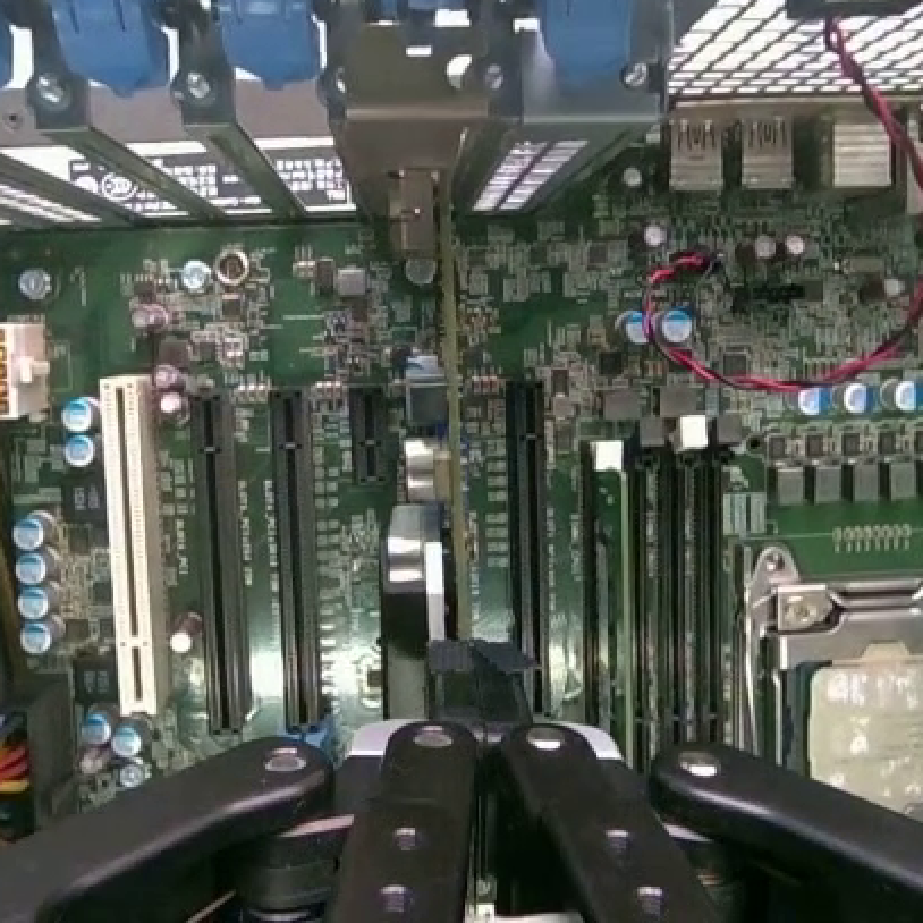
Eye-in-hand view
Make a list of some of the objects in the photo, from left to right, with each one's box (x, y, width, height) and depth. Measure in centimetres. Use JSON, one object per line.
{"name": "blue capacitor", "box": [11, 510, 46, 41], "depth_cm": 22.9}
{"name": "blue capacitor", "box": [61, 397, 39, 36], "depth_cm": 22.8}
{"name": "blue capacitor", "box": [79, 708, 37, 40], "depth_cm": 23.2}
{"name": "white PCI slot", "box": [100, 376, 70, 338], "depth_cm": 22.3}
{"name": "black RAM slot", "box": [190, 395, 62, 338], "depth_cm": 23.2}
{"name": "black RAM slot", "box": [270, 390, 54, 338], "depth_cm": 23.6}
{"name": "black RAM slot", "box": [347, 386, 41, 97], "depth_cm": 23.4}
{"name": "black RAM slot", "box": [506, 381, 47, 333], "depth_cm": 23.4}
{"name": "blue capacitor", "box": [655, 308, 39, 37], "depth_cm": 23.3}
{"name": "blue capacitor", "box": [794, 388, 38, 29], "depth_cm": 23.5}

